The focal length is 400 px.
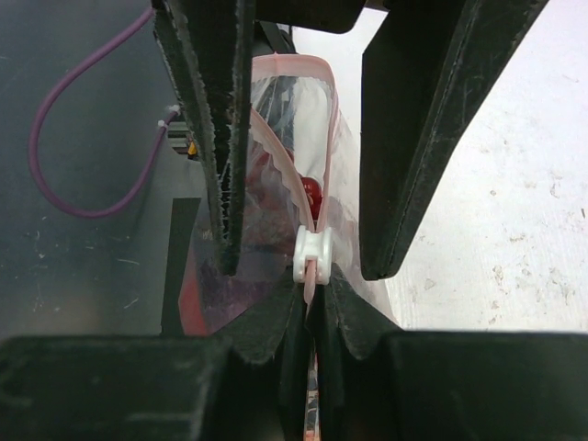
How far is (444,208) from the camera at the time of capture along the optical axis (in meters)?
0.456

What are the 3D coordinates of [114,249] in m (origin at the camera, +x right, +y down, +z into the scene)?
(-0.195, 0.031, 0.449)

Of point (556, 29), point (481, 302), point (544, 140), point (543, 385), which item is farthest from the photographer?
point (556, 29)

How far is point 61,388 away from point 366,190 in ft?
0.310

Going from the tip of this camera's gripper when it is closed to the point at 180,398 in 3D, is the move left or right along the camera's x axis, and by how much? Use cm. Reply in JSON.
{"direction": "left", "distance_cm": 1.7}

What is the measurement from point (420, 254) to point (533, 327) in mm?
139

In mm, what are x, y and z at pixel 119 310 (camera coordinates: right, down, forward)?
(-179, 92, 423)

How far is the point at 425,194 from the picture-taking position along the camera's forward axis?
0.309ft

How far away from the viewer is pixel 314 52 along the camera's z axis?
0.548 metres

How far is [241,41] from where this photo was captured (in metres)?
0.073

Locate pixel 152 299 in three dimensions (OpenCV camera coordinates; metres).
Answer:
(-0.147, 0.083, 0.425)

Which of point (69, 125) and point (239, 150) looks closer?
point (239, 150)

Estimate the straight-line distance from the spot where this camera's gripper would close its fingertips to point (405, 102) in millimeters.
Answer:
74

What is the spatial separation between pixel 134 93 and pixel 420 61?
512 mm

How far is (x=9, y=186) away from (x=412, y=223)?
52.7 centimetres

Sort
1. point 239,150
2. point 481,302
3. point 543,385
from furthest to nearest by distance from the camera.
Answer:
point 481,302, point 239,150, point 543,385

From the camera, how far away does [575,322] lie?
1.320ft

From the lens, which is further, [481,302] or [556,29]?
[556,29]

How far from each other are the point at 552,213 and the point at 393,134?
0.448 m

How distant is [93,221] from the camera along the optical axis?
0.462 meters

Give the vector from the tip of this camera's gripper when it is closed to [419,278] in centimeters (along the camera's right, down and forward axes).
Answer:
(12.9, 4.5, 27.7)

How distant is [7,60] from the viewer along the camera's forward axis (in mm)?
553

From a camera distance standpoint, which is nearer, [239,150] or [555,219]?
[239,150]

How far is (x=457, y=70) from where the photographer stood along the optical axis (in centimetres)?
8.0

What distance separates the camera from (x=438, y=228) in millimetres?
447

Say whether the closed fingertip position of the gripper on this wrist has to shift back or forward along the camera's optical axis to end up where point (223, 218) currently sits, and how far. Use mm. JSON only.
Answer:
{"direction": "back", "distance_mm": 55}

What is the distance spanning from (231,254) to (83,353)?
0.225ft
